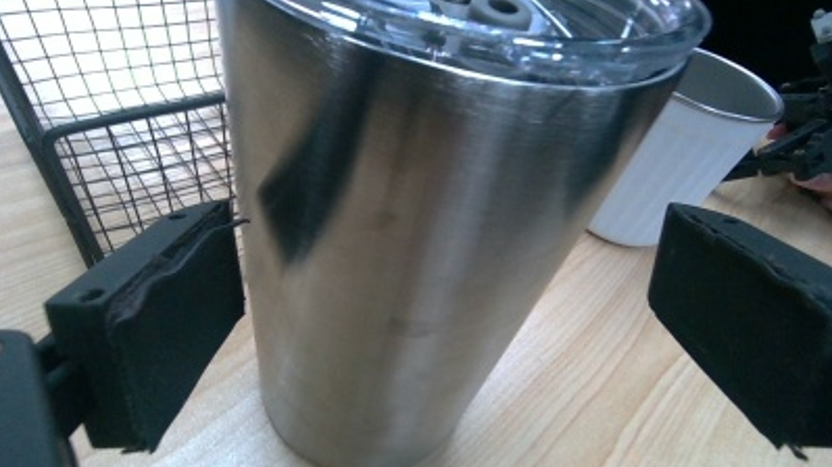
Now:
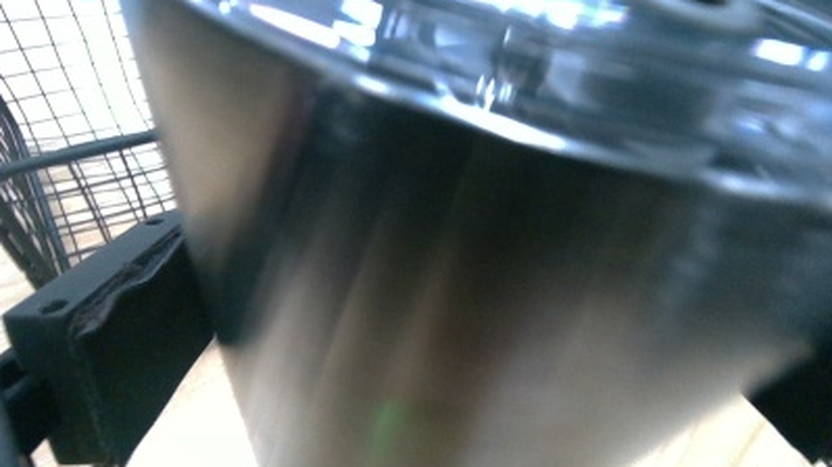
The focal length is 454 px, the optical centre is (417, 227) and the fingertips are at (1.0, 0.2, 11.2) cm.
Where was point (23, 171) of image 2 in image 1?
[75, 133]
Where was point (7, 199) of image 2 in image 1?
[62, 158]
